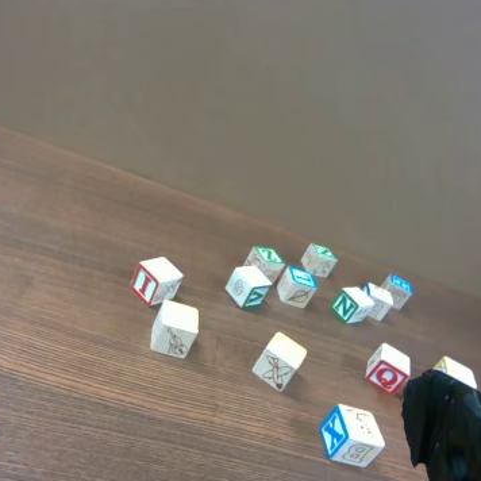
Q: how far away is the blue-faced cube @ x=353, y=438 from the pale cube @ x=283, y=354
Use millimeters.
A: 80mm
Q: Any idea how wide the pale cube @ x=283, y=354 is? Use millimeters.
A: 30mm
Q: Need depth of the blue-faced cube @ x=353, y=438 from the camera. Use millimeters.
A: 311mm
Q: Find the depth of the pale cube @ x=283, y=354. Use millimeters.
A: 360mm
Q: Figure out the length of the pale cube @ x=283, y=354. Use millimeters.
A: 42mm
